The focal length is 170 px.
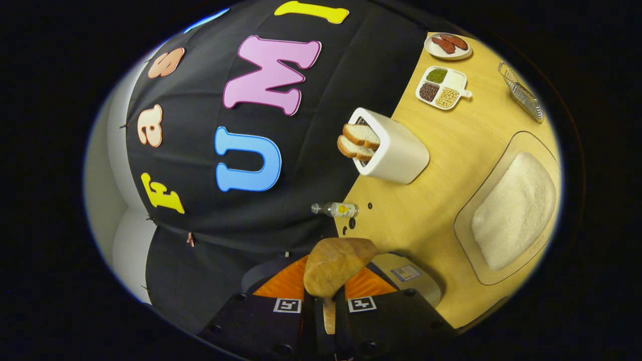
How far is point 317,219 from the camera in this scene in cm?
89.1

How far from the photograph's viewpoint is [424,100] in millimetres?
338

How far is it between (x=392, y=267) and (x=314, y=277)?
0.289 metres

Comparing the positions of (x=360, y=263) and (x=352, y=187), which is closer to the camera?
(x=360, y=263)

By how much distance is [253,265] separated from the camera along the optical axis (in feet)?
2.928

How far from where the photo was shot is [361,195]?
66.1 cm

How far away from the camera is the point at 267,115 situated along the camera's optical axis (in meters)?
0.518

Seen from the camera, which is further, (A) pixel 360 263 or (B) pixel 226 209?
(B) pixel 226 209

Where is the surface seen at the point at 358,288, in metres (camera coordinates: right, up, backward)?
(0.022, -0.073, -0.078)

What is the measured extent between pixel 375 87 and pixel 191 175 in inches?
36.26

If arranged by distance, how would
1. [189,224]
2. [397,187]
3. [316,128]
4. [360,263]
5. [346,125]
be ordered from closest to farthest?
[360,263] → [346,125] → [397,187] → [316,128] → [189,224]

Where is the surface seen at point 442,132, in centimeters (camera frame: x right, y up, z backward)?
(30.4, 14.7, -30.5)

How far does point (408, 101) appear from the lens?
416 mm

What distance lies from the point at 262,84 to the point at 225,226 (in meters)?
0.804

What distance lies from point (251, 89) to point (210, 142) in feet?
0.963

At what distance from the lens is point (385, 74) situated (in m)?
0.458

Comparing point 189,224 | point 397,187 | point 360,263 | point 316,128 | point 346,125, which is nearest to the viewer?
point 360,263

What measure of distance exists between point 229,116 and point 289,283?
2.087 feet

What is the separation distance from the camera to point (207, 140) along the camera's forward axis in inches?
20.67

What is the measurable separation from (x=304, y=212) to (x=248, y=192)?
0.992 ft

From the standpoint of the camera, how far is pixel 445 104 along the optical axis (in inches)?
10.56

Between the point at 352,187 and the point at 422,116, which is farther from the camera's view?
the point at 352,187

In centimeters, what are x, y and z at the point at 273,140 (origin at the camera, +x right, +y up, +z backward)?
(-18.8, 18.9, -58.1)
